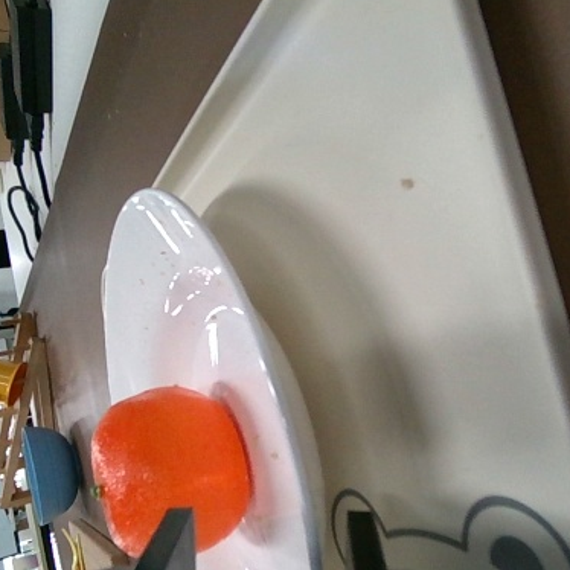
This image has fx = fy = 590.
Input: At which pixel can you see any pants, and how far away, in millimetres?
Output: I don't see any pants in this image.
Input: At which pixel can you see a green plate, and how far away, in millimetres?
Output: I'd need a view that shows the green plate, and this one doesn't.
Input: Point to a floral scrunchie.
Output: I can't tell, because I don't see any floral scrunchie.
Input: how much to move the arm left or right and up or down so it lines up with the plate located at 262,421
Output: 7 millimetres left, 17 millimetres up
